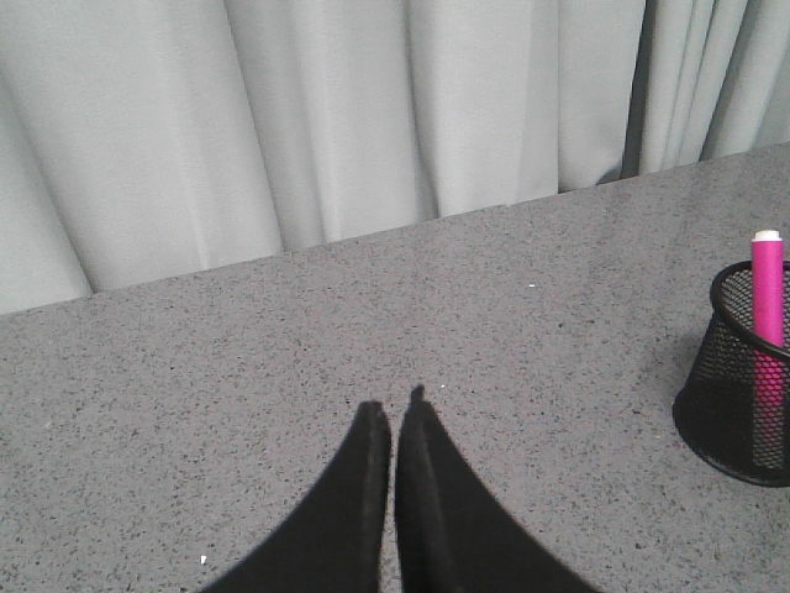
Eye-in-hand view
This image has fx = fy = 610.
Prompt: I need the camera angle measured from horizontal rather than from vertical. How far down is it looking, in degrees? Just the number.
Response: 39

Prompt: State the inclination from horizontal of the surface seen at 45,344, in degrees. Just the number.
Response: 0

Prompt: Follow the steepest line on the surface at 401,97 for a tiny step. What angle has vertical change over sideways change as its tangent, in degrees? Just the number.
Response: 84

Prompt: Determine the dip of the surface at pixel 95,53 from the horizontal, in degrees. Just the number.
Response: 89

